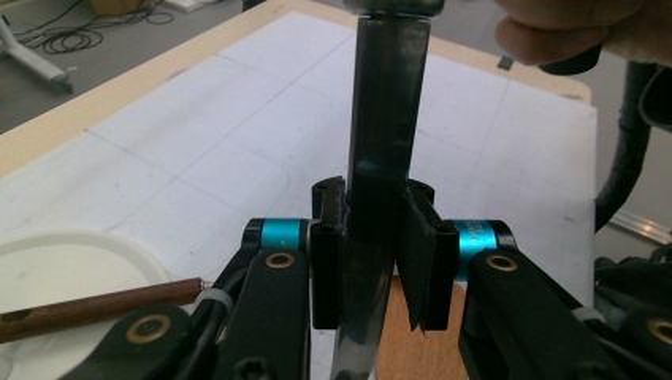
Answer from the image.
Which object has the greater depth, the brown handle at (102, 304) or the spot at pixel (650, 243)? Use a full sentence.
Ranking the brown handle at (102, 304) and the spot at pixel (650, 243) by depth, the farther comes out as the spot at pixel (650, 243).
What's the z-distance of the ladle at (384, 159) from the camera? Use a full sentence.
The scene depth at the ladle at (384, 159) is 9.4 cm.
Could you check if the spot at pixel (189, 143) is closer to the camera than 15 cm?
No.
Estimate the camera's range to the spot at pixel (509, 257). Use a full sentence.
The distance between the lens and the spot at pixel (509, 257) is 7.3 cm.
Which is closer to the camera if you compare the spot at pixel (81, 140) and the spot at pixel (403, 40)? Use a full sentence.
The spot at pixel (81, 140) and the spot at pixel (403, 40) differ in depth, and the closer of them is the spot at pixel (403, 40).
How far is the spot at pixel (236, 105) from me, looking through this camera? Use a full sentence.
The estimated depth of the spot at pixel (236, 105) from the camera is 41.3 cm.
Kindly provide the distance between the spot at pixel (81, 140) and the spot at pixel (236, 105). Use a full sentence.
In the real scene, the spot at pixel (81, 140) and the spot at pixel (236, 105) are separated by 16.4 cm, point to point.
